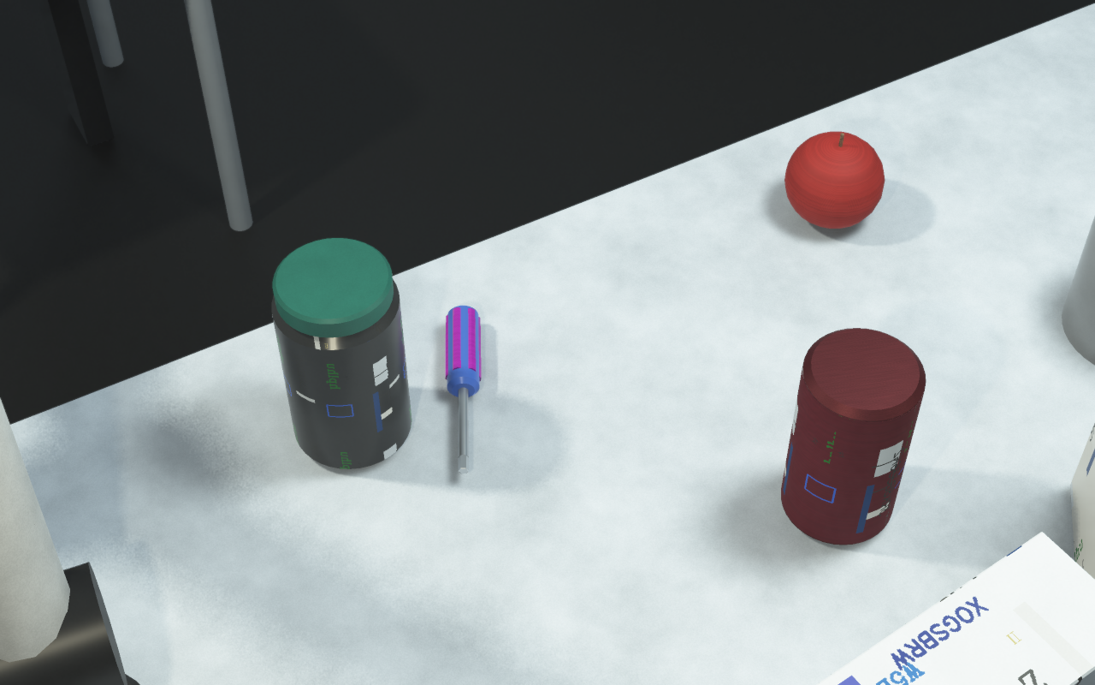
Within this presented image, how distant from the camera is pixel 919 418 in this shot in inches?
39.99

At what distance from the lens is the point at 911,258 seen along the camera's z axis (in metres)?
1.108

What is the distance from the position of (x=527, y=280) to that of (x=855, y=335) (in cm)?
27.1

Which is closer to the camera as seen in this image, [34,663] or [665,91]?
[34,663]

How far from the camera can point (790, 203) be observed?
43.90 inches

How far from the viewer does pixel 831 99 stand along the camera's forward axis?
2163mm

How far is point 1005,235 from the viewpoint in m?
1.123

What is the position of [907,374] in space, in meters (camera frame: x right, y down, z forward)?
(0.193, 0.017, 0.879)

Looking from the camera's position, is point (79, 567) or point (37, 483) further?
point (37, 483)

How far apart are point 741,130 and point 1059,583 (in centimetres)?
155.2

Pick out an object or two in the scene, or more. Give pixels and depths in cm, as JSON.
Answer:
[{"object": "can", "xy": [851, 434], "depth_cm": 87.3}, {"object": "jar", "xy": [342, 352], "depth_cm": 90.5}]

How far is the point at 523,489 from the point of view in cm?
98.0

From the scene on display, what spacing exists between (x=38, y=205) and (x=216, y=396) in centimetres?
110.9

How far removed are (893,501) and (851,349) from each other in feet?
0.349

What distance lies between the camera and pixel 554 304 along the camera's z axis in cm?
108.0

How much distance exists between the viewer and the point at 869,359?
2.908 feet

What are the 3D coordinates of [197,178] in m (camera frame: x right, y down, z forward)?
(-0.441, -0.206, 2.064)

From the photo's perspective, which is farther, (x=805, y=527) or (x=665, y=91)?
(x=665, y=91)
